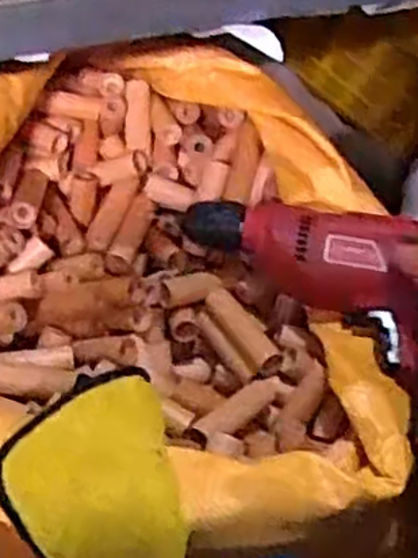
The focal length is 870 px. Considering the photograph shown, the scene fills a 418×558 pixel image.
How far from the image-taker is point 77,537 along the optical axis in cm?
51.7

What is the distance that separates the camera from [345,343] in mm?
641

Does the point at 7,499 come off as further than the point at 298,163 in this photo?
No

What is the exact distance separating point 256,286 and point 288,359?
0.069 metres

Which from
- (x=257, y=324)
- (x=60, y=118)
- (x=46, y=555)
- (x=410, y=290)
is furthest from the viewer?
(x=60, y=118)

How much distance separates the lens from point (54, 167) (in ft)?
2.474

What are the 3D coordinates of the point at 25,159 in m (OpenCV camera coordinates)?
(-0.162, -0.105, 0.753)

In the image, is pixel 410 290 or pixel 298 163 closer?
pixel 410 290

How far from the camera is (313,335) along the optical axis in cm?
67.7

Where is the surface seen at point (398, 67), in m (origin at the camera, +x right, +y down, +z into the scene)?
(0.254, -0.284, 1.164)

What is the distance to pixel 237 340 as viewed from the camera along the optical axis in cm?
69.4

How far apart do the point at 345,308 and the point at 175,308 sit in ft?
0.443

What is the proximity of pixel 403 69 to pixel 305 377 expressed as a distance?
2.091ft

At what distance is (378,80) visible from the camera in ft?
3.888

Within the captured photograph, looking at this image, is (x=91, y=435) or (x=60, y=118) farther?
(x=60, y=118)

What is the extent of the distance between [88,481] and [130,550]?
0.046 metres

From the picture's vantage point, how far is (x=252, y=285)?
705mm

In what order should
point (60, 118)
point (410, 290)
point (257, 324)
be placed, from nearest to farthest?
point (410, 290) < point (257, 324) < point (60, 118)

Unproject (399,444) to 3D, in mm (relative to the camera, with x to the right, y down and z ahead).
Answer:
(122, 106, 571)

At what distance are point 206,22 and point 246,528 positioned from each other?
0.332m

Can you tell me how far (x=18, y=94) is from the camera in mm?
671

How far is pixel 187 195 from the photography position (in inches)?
29.27

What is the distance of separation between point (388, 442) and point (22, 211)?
32.7 centimetres
